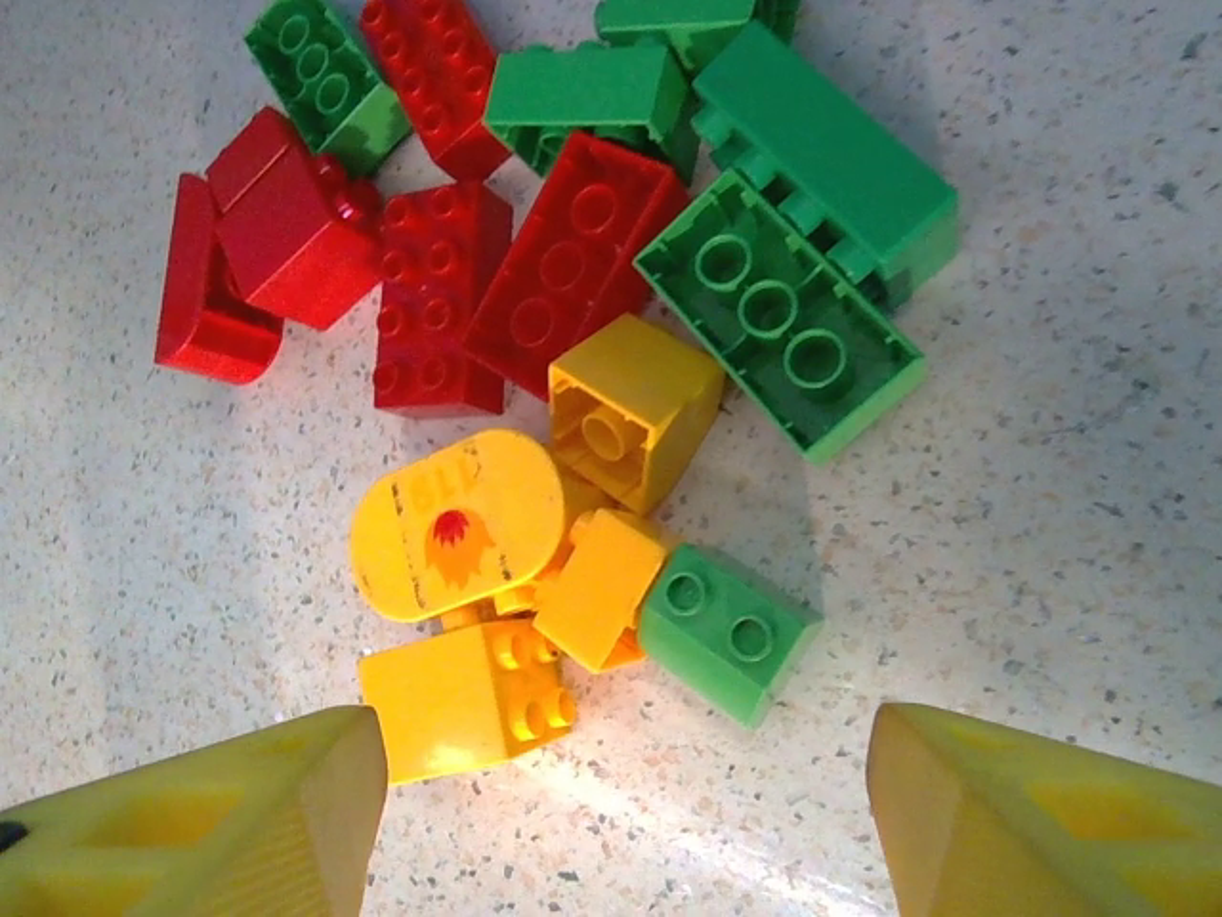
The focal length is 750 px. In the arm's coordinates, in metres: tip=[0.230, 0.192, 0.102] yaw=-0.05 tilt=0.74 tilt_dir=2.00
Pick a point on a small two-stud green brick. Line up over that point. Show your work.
Small two-stud green brick: at (722, 631)
Going straight down, the gripper lands at: (748, 688)
Gap right in the image ≈ -0.005 m
Gap up in the image ≈ 0.011 m
Image right, in the arm's axes = (cos(yaw), sin(yaw)) = (cos(-0.05), sin(-0.05)) = (0.999, -0.050)
Image up, in the arm's axes = (-sin(yaw), cos(yaw)) = (0.050, 0.999)
Move = gap right × image right + gap up × image up = -0.005 × (0.999, -0.050) + 0.011 × (0.050, 0.999) = (-0.004, 0.011) m
Goal = tip + move = (0.230, 0.192) + (-0.004, 0.011) = (0.226, 0.203) m
Length of the move = √((-0.004)² + 0.011²) = 0.012 m
Lined up already (within 0.02 m)? 0.012 < 0.02, so yes
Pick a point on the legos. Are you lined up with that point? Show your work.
Legos: at (573, 363)
Going straight down, the gripper lands at: (748, 688)
Gap right in the image ≈ -0.038 m
Gap up in the image ≈ 0.072 m
Image right, in the arm's axes = (cos(yaw), sin(yaw)) = (cos(-0.05), sin(-0.05)) = (0.999, -0.050)
Image up, in the arm's axes = (-sin(yaw), cos(yaw)) = (0.050, 0.999)
Move = gap right × image right + gap up × image up = -0.038 × (0.999, -0.050) + 0.072 × (0.050, 0.999) = (-0.034, 0.074) m
Goal = tip + move = (0.230, 0.192) + (-0.034, 0.074) = (0.196, 0.266) m
Length of the move = √((-0.034)² + 0.074²) = 0.081 m
Lined up (within 0.02 m)? 0.081 ≥ 0.02, so no
